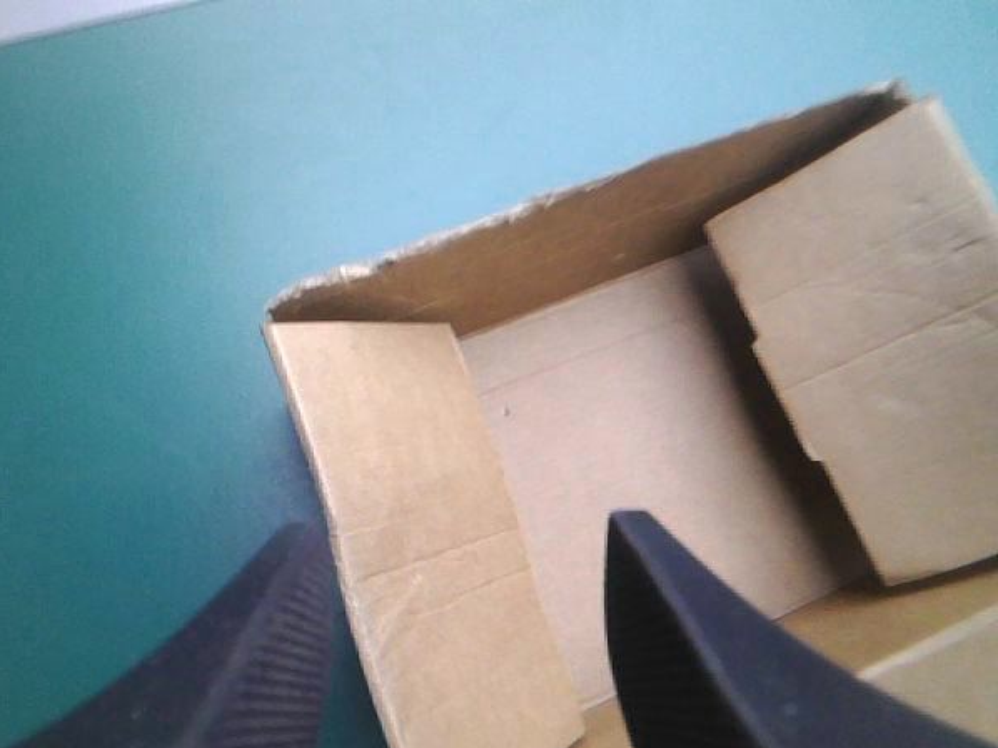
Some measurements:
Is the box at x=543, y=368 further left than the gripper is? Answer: no
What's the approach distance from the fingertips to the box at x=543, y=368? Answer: around 0.276 metres
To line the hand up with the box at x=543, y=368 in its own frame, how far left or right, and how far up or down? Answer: right 0.043 metres, then down 0.075 metres
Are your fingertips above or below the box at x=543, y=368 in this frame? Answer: below
